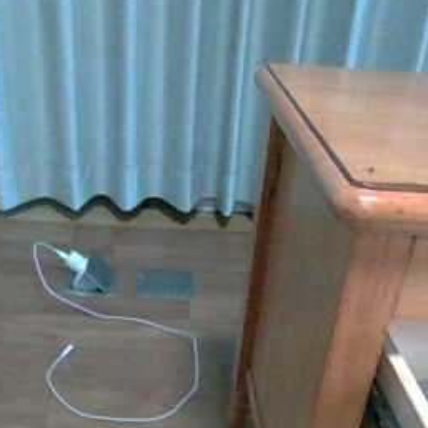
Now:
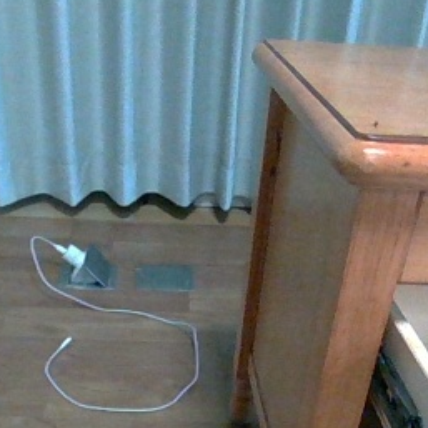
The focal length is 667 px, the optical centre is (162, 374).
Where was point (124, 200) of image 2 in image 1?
[126, 205]
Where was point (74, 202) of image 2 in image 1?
[76, 206]
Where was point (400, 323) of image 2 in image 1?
[393, 357]
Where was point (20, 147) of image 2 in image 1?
[23, 151]
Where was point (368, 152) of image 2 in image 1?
[363, 199]
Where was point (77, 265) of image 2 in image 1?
[79, 271]
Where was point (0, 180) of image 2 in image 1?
[3, 184]
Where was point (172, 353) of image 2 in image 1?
[172, 362]
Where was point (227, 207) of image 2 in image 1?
[228, 212]
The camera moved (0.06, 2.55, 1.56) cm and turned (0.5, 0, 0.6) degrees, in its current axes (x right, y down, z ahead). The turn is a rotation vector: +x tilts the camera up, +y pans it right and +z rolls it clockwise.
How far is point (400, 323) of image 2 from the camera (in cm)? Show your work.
In image 1: (393, 357)
Lens distortion: small
Without the rotation = (393, 357) rotated by (-0.5, 0, -0.6) degrees = (393, 360)
Shift in y = 360 - 323 = 37 px
Pixels from centre = 360 - 374 = -14 px
Depth = (focal length * move down - pixels from centre * move ahead) / shift = (667 * 2.55 - (-14) * 1.56) / 37 = (1700.85 - (-21.84)) / 37 = 1722.69 / 37 = 46.6 cm
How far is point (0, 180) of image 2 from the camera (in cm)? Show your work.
In image 1: (3, 184)
Lens distortion: small
Without the rotation = (3, 184) rotated by (-0.5, 0, -0.6) degrees = (1, 192)
Shift in y = 192 - 180 = 12 px
Pixels from centre = 192 - 374 = -182 px
Depth = (focal length * move down - pixels from centre * move ahead) / shift = (667 * 2.55 - (-182) * 1.56) / 12 = (1700.85 - (-283.92)) / 12 = 1984.77 / 12 = 165.4 cm
